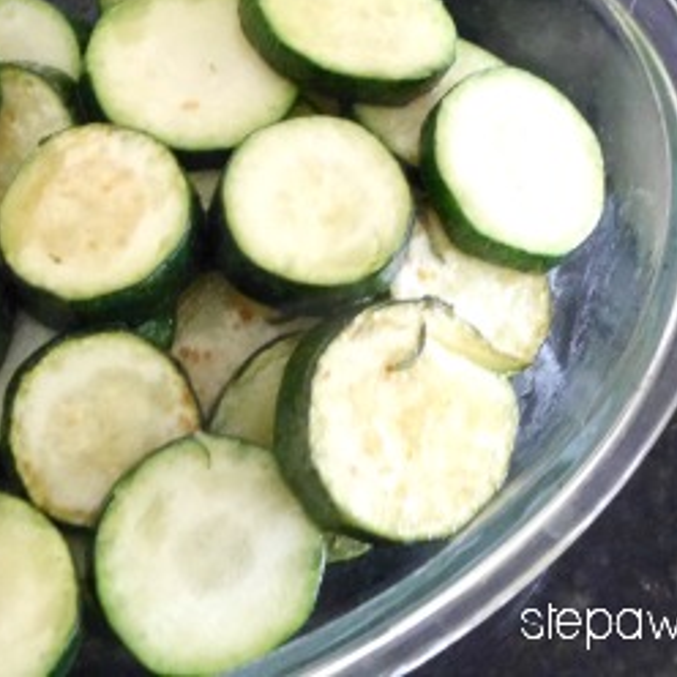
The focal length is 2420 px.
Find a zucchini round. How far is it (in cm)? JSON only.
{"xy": [394, 424], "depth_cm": 47.5}
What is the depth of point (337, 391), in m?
0.470
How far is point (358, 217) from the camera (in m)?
0.506
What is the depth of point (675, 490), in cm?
53.7
